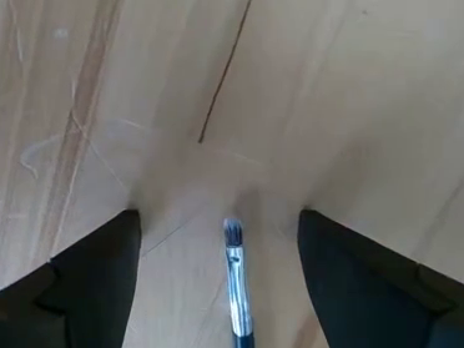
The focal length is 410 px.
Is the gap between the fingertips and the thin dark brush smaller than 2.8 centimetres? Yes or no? yes
